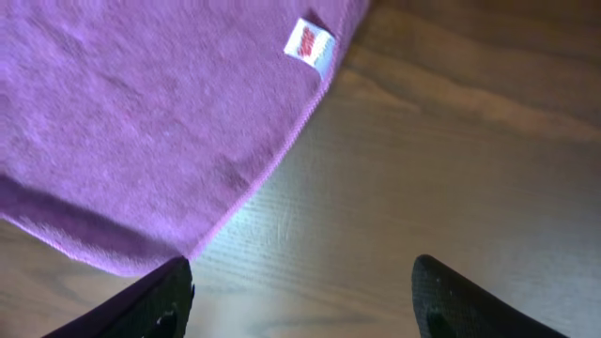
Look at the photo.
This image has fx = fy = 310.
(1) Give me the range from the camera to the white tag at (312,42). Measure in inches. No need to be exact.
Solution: 7 inches.
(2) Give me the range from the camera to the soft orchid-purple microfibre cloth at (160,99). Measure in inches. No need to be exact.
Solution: 8 inches.
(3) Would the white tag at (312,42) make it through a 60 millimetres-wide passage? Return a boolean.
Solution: True
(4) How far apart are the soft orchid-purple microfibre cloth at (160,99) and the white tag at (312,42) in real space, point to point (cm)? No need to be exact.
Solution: 11 centimetres.
